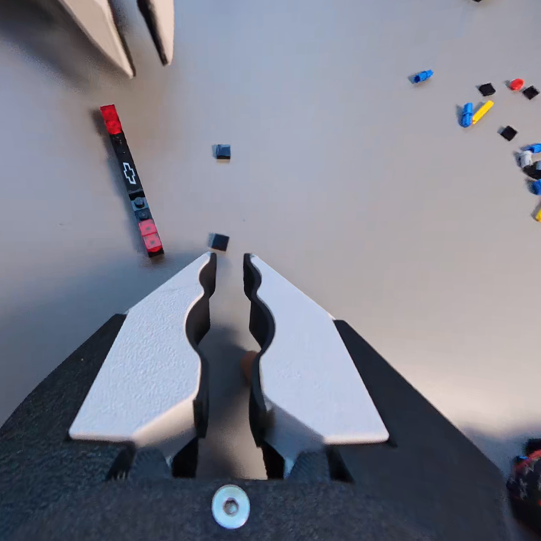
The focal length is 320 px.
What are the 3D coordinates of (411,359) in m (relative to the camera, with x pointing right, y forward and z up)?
(0.071, 0.171, -0.046)

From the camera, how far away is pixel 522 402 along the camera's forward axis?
0.18 metres

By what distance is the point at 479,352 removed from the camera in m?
0.18

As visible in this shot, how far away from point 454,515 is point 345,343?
41 millimetres

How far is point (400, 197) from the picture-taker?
203 mm

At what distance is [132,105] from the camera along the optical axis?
182mm

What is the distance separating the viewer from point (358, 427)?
0.217ft

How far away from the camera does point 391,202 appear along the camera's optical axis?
20.0cm

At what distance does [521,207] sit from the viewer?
220mm

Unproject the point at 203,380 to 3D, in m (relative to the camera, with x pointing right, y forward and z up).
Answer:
(-0.016, 0.073, -0.026)

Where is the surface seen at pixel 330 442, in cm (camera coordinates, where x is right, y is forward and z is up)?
(1.1, 6.3, -3.4)

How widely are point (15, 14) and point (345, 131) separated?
0.709 ft

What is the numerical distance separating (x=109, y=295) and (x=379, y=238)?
0.15 metres

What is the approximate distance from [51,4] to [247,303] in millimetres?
226

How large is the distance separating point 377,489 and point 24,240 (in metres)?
0.17

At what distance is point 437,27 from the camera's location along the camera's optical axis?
25.9 cm

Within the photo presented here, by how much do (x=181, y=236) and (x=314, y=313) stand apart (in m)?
0.10

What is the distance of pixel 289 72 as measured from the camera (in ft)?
0.71
